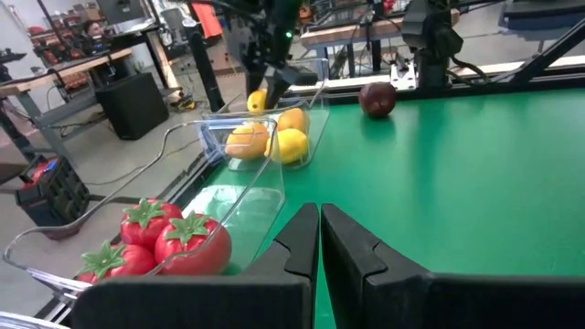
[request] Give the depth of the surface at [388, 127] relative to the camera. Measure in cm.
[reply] 51.9 centimeters
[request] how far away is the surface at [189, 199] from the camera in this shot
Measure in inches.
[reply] 17.5 inches
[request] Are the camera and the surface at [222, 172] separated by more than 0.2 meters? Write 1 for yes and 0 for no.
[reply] 1
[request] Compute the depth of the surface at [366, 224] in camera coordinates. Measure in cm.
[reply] 33.7 centimeters
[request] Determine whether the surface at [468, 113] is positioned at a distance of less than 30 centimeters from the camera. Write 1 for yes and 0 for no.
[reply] 0
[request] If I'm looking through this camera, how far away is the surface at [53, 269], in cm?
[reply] 168.9 centimeters
